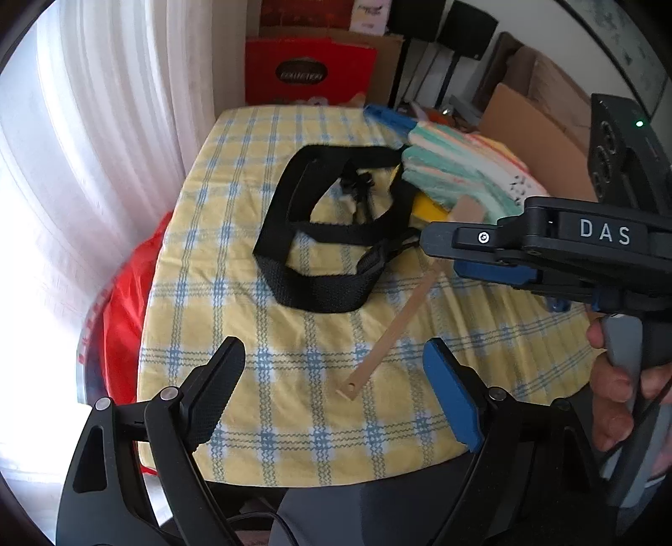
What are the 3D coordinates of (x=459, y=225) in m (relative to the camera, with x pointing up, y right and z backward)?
(0.021, 0.058, -0.109)

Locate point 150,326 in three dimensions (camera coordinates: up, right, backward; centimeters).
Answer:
(-3.8, -12.3, -14.0)

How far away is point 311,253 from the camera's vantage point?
18.4cm

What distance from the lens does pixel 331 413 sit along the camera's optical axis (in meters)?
0.130

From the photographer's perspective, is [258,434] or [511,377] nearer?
[258,434]

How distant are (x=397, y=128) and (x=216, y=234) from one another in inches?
10.18

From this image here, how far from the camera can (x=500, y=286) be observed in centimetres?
19.1

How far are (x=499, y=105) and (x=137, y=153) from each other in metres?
0.502

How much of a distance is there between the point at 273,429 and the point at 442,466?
10.3cm

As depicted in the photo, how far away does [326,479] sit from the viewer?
10.8cm

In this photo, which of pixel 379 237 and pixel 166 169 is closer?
pixel 379 237

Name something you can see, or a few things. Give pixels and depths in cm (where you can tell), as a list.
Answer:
- yellow plaid tablecloth (294, 420): 12.5 cm
- tall cardboard box (542, 139)
- looped black strap (332, 235): 17.9 cm
- handle (391, 336): 12.2 cm
- red gift box (307, 72): 45.6 cm
- red bag (130, 303): 23.1 cm

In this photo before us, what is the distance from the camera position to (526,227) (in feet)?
0.245

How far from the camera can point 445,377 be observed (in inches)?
3.11

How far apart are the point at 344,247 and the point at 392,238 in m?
0.037

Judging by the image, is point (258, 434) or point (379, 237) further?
point (379, 237)

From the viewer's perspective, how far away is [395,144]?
280mm

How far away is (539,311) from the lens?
186 millimetres
